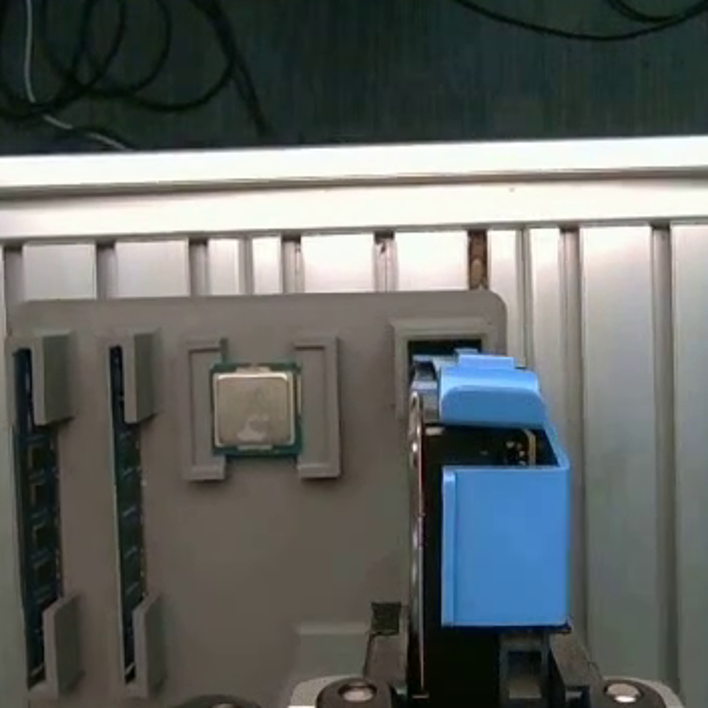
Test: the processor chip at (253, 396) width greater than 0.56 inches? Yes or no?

Yes.

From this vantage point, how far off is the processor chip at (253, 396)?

0.322 metres.

